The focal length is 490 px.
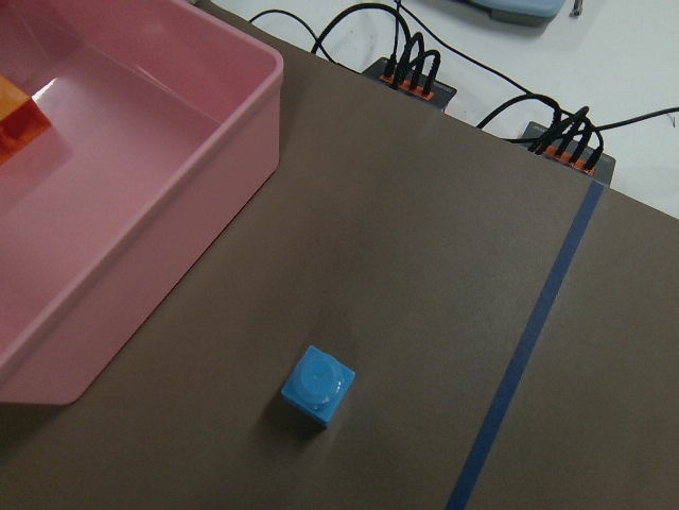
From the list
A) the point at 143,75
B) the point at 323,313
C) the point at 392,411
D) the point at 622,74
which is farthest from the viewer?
the point at 622,74

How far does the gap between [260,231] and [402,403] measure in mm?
153

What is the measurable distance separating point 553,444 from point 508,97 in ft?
1.250

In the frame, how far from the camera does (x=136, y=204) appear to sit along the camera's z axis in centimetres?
35.6

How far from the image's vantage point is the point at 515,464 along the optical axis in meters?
0.295

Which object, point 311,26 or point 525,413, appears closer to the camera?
point 525,413

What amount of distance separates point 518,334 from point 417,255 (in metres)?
0.085

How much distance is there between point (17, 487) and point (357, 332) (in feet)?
0.719

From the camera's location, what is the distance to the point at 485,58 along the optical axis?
56.4cm

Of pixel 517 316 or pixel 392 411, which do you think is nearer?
pixel 392 411

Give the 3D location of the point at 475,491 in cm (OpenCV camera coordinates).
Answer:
(7.9, 14.0, 28.8)

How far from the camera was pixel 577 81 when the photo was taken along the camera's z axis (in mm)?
553

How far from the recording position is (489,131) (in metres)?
0.523

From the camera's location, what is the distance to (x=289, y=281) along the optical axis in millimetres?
338

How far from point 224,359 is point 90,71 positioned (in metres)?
0.270

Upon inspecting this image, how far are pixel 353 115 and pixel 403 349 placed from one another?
19.2cm

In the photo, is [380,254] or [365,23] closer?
[380,254]

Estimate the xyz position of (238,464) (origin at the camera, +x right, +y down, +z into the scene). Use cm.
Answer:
(-6.1, 12.5, 29.1)

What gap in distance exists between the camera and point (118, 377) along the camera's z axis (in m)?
0.309

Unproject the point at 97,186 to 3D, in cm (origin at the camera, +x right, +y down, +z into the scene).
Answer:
(-17.9, -4.9, 36.0)

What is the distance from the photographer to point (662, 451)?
0.984 ft

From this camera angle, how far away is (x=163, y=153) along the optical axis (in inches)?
14.72

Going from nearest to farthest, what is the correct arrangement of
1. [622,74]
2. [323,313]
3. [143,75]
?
[323,313]
[143,75]
[622,74]
